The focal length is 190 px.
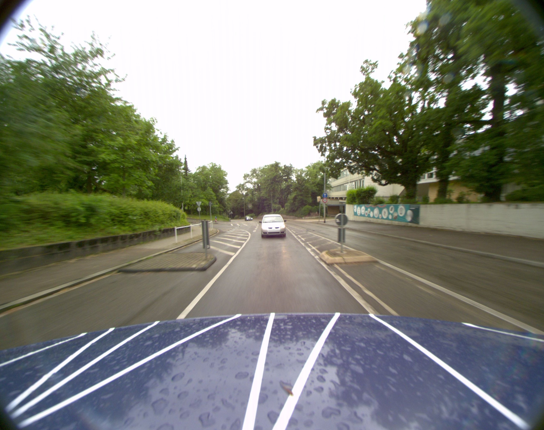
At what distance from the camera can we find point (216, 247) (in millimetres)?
10419

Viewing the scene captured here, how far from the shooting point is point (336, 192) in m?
59.8

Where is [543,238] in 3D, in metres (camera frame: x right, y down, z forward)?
(10.42, 0.90, 7.32)

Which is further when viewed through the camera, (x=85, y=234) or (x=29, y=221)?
(x=85, y=234)

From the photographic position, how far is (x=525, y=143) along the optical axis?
8.55m

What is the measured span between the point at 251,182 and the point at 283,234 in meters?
56.7

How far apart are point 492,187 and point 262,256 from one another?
1227cm

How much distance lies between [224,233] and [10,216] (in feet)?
43.8

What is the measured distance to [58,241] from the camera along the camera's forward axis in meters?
6.60

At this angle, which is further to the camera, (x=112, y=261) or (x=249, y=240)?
(x=249, y=240)

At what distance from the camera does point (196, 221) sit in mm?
42428

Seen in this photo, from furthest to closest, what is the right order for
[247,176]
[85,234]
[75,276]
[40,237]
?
[247,176]
[85,234]
[40,237]
[75,276]

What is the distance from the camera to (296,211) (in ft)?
158

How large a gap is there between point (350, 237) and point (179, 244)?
32.9 feet

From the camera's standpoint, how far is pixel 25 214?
6.63m

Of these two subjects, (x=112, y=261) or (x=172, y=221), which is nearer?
(x=112, y=261)

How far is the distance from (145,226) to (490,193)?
18.6m

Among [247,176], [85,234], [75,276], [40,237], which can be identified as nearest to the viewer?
[75,276]

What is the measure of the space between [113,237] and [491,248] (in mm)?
15113

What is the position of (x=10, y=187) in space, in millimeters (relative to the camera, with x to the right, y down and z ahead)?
(-7994, -846, 5939)

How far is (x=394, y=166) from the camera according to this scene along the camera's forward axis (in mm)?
15772

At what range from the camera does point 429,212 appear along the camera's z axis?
1288 centimetres

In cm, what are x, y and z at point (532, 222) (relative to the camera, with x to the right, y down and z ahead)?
(1039, 30, 760)
